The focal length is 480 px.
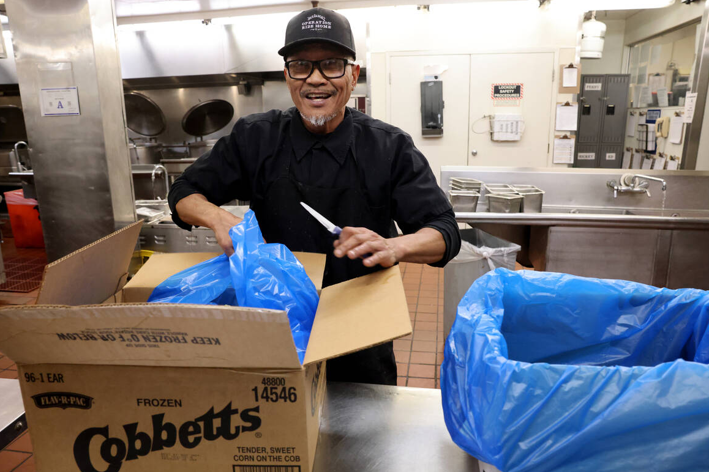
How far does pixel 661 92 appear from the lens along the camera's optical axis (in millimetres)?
6216

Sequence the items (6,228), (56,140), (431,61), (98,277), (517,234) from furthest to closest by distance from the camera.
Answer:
1. (6,228)
2. (431,61)
3. (517,234)
4. (56,140)
5. (98,277)

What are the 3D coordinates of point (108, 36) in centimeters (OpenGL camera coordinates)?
(-137, 111, -267)

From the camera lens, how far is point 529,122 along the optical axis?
5.01 meters

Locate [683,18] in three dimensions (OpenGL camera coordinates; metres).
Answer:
(3.71, 2.45, -5.45)

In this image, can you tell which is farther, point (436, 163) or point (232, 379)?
point (436, 163)

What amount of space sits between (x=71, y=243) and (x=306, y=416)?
272 cm

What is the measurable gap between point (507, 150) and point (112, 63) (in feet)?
12.6

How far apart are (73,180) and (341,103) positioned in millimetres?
2095

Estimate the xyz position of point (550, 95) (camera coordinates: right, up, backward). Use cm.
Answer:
(199, 144, -491)

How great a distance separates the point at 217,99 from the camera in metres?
5.75

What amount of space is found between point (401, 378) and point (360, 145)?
1.62m

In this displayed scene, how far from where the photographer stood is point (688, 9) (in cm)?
528

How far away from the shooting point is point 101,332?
0.67m

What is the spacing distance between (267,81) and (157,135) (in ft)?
5.15

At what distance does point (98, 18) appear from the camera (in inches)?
101

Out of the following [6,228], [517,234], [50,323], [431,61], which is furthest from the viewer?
[6,228]

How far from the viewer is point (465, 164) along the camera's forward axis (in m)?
5.20

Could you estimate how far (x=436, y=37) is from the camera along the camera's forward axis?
196 inches

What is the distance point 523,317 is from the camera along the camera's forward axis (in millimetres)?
1032

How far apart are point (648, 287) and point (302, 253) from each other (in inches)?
30.1

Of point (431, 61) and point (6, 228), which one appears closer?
point (431, 61)

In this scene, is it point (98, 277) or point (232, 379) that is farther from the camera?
point (98, 277)
